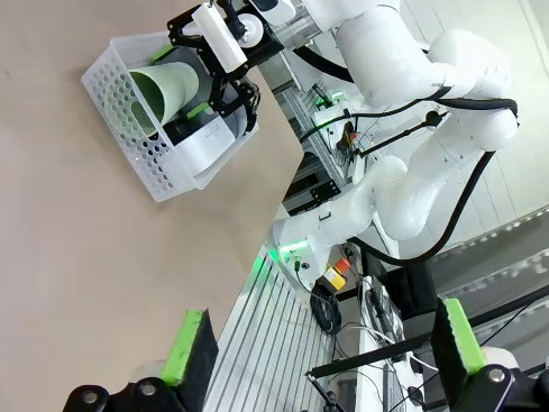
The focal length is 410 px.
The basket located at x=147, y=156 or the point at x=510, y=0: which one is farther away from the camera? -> The point at x=510, y=0
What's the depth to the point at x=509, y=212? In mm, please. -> 3000 mm
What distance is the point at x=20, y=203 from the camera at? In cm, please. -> 34 cm
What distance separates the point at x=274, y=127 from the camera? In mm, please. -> 1034 mm
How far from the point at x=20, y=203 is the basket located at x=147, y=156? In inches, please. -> 7 in
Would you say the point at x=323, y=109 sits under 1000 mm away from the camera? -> No
